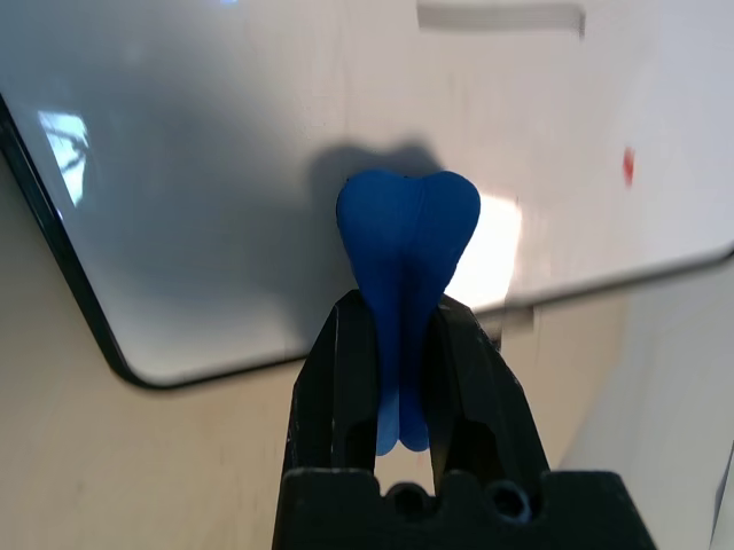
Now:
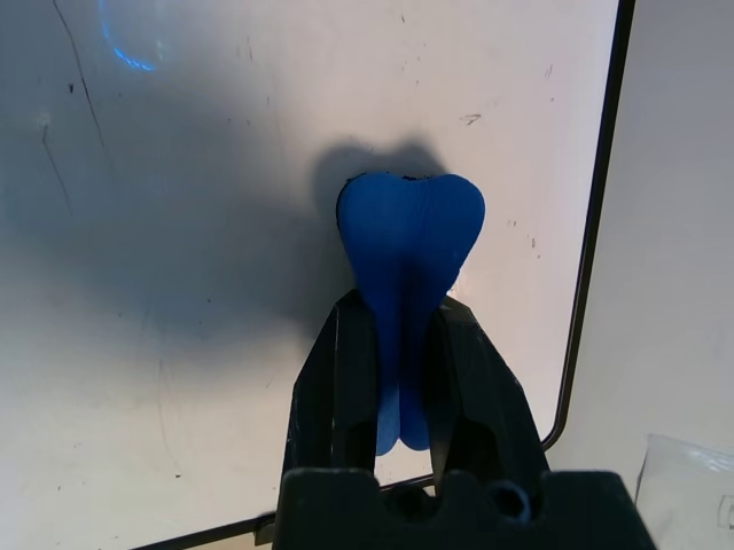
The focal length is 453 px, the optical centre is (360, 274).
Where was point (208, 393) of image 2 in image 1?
hidden
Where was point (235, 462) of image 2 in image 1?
hidden
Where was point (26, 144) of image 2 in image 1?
out of view
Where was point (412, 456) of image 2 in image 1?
[563, 264]
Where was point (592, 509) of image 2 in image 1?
on the gripper
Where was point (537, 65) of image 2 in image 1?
out of view
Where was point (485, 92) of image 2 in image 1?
out of view
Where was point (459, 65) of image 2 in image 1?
out of view
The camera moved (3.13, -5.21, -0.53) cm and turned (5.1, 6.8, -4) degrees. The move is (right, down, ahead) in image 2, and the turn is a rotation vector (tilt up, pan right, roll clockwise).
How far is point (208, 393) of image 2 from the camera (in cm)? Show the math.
In image 1: hidden, so can't triangulate
Estimated depth ≈ 13.6 cm
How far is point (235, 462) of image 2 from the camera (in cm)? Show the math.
In image 1: hidden, so can't triangulate
Estimated depth ≈ 14.6 cm
